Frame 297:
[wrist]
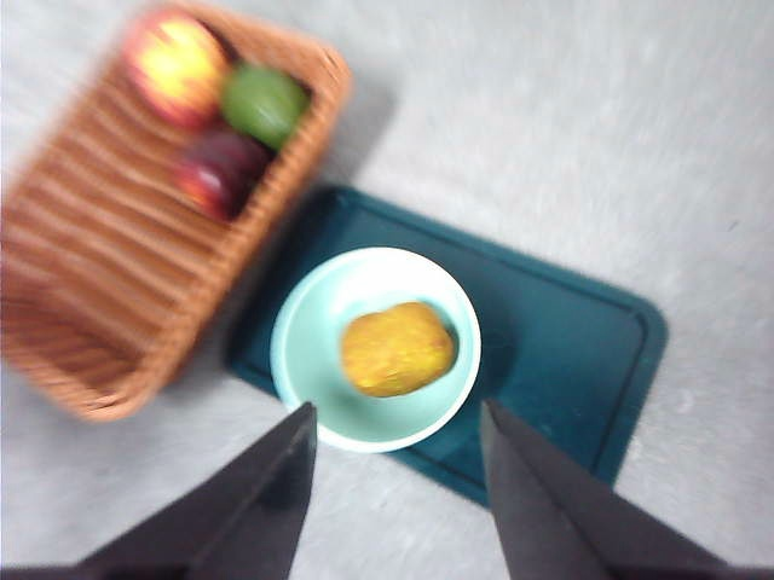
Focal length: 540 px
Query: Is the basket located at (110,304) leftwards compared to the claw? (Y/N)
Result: Y
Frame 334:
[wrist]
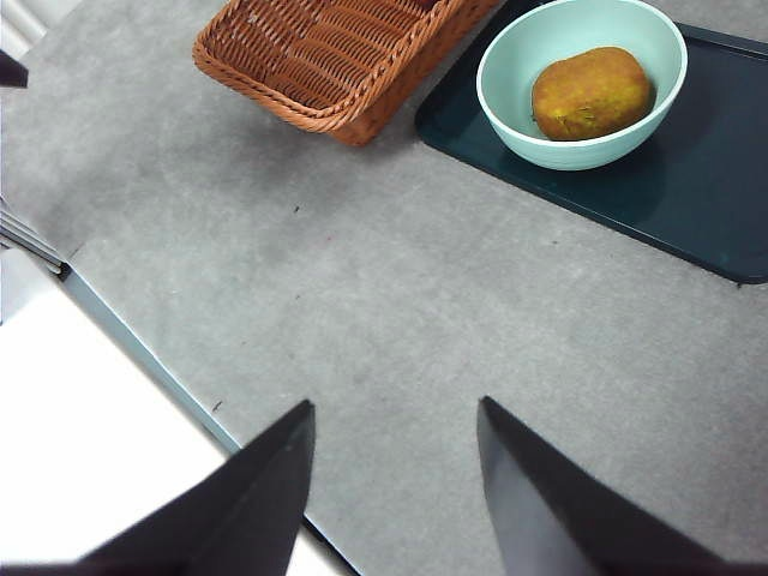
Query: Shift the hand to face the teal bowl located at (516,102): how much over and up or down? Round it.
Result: Right by 3 in, up by 2 in
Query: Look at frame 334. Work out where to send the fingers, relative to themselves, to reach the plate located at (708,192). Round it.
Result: Right by 7 in, up by 0 in, forward by 9 in
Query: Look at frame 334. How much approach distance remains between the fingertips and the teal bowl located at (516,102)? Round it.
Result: 12 in
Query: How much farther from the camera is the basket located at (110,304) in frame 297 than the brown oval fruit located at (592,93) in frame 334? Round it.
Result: 3 in
